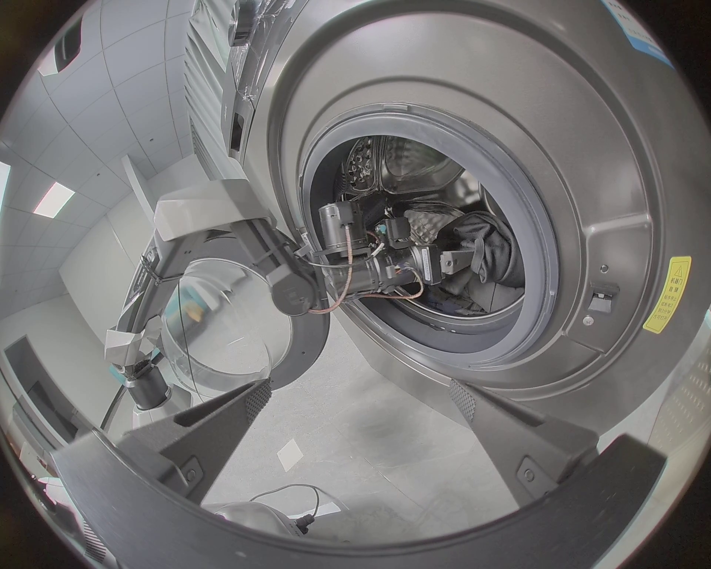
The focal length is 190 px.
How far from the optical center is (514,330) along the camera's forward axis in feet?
0.457

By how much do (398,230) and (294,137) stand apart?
0.565 ft

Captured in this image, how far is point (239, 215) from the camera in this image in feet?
0.615

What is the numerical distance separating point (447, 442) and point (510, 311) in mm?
395

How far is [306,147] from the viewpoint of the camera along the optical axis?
7.28 inches

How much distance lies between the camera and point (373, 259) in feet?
0.776

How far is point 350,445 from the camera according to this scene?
46.5 cm

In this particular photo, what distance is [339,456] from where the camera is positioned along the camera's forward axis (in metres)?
0.445

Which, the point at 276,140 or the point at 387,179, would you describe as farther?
the point at 387,179

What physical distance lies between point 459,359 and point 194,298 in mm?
484

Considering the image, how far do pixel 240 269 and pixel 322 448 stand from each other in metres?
0.576

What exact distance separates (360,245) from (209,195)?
187mm

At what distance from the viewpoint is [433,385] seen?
1.136ft

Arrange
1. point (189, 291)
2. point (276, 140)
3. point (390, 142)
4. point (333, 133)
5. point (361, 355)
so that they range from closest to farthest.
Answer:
point (333, 133) → point (276, 140) → point (189, 291) → point (390, 142) → point (361, 355)

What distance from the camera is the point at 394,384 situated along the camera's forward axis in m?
0.585

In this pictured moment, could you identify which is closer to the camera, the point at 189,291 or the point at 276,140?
the point at 276,140

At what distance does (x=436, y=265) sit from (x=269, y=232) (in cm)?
21.1

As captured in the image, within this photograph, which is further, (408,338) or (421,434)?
(421,434)

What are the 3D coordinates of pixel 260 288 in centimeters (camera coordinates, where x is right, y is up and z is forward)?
(-18.3, -0.9, 34.7)

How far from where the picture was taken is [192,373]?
1.185 feet

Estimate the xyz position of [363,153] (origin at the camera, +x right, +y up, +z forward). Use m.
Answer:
(0.019, 0.320, 0.416)

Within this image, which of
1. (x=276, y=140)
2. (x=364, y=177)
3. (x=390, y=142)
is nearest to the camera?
(x=276, y=140)

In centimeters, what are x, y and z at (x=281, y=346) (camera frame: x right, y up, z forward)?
(-16.6, -13.9, 40.4)
